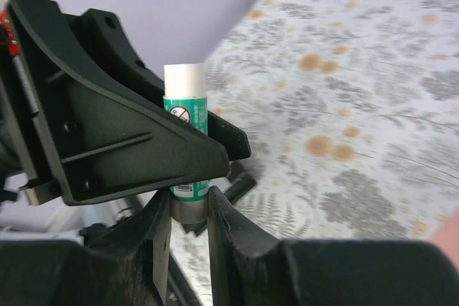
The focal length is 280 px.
Operator: Tell me how much farther the gripper must advance to line up with the glue stick seen at (x=185, y=98). Report lengths in cm.
Robot: 1.1
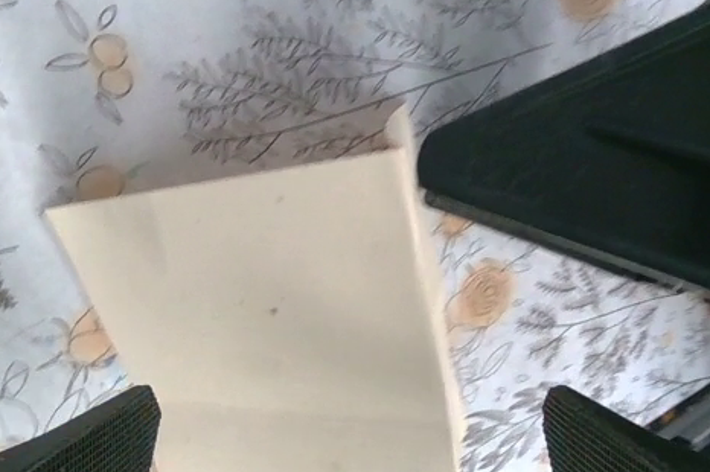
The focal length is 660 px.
Operator: Tell me how much farther the gripper must advance to line up with the envelope seen at (x=262, y=279). Report lengths in cm.
Robot: 2.8
